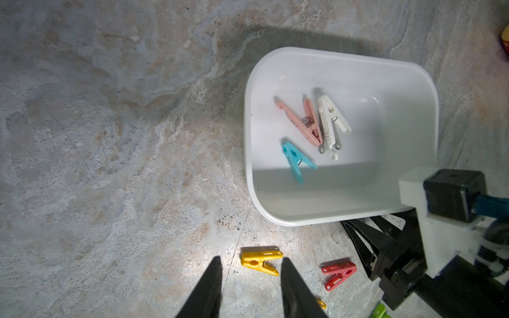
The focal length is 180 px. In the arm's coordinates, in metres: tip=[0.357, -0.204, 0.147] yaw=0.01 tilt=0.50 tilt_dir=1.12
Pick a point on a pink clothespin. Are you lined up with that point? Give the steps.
Pink clothespin: pixel (300, 122)
Where the gripper would land: (226, 201)
Offset right in the picture ≈ 0.097 m
Offset up in the picture ≈ 0.095 m
Picture right, in the arm's axes = (cos(yaw), sin(yaw)) = (cos(0.01), sin(0.01)) = (1.000, 0.010)
Picture up, in the arm's axes = (-sin(yaw), cos(yaw)) = (-0.010, 1.000)
Move = offset right * picture right + offset up * picture up = 0.097 * (1.000, 0.010) + 0.095 * (-0.010, 1.000) = (0.096, 0.096) m
New position = tip + move = (0.357, -0.204) + (0.096, 0.096) = (0.453, -0.108) m
Length of the move = sqrt(0.096^2 + 0.096^2) = 0.136 m
Lined up (within 0.02 m)? 0.136 >= 0.02, so no
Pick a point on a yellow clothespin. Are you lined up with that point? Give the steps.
Yellow clothespin: pixel (260, 263)
Where the gripper would land: (226, 201)
Offset right in the picture ≈ 0.045 m
Offset up in the picture ≈ -0.079 m
Picture right, in the arm's axes = (cos(yaw), sin(yaw)) = (cos(0.01), sin(0.01)) = (1.000, 0.010)
Picture up, in the arm's axes = (-sin(yaw), cos(yaw)) = (-0.010, 1.000)
Move = offset right * picture right + offset up * picture up = 0.045 * (1.000, 0.010) + (-0.079) * (-0.010, 1.000) = (0.046, -0.079) m
New position = tip + move = (0.357, -0.204) + (0.046, -0.079) = (0.403, -0.283) m
Length of the move = sqrt(0.046^2 + (-0.079)^2) = 0.091 m
Lined up (within 0.02 m)? 0.091 >= 0.02, so no
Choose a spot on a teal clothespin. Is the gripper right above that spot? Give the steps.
Teal clothespin: pixel (296, 162)
Where the gripper would land: (226, 201)
Offset right in the picture ≈ 0.093 m
Offset up in the picture ≈ 0.046 m
Picture right, in the arm's axes = (cos(yaw), sin(yaw)) = (cos(0.01), sin(0.01)) = (1.000, 0.010)
Picture up, in the arm's axes = (-sin(yaw), cos(yaw)) = (-0.010, 1.000)
Move = offset right * picture right + offset up * picture up = 0.093 * (1.000, 0.010) + 0.046 * (-0.010, 1.000) = (0.093, 0.047) m
New position = tip + move = (0.357, -0.204) + (0.093, 0.047) = (0.450, -0.157) m
Length of the move = sqrt(0.093^2 + 0.047^2) = 0.104 m
Lined up (within 0.02 m)? 0.104 >= 0.02, so no
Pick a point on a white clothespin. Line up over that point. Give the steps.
White clothespin: pixel (328, 123)
Where the gripper would land: (226, 201)
Offset right in the picture ≈ 0.135 m
Offset up in the picture ≈ 0.094 m
Picture right, in the arm's axes = (cos(yaw), sin(yaw)) = (cos(0.01), sin(0.01)) = (1.000, 0.010)
Picture up, in the arm's axes = (-sin(yaw), cos(yaw)) = (-0.010, 1.000)
Move = offset right * picture right + offset up * picture up = 0.135 * (1.000, 0.010) + 0.094 * (-0.010, 1.000) = (0.134, 0.095) m
New position = tip + move = (0.357, -0.204) + (0.134, 0.095) = (0.491, -0.109) m
Length of the move = sqrt(0.134^2 + 0.095^2) = 0.164 m
Lined up before the move (within 0.02 m)? 0.164 >= 0.02, so no
